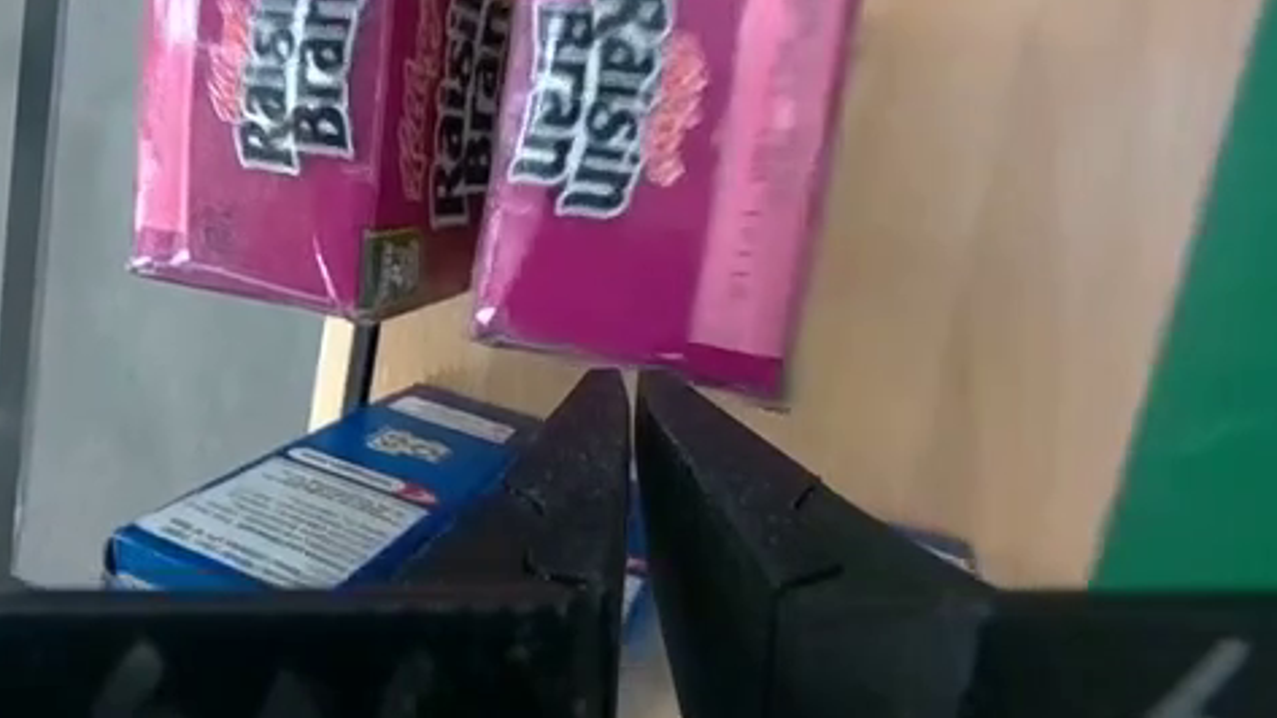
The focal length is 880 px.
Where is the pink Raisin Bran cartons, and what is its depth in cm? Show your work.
Pixel: (519, 101)
Opposite edges: (512, 53), (836, 112)
Size in pixels = √((836 - 512)² + (112 - 53)²) = 329 px
Actual size ≈ 4.3 cm
Depth = focal length · actual size / size in pixels = 880 · 4.3 / 329 = 11.5 cm
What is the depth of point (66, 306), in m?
1.421
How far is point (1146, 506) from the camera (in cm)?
24.0
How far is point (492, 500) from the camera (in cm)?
7.1
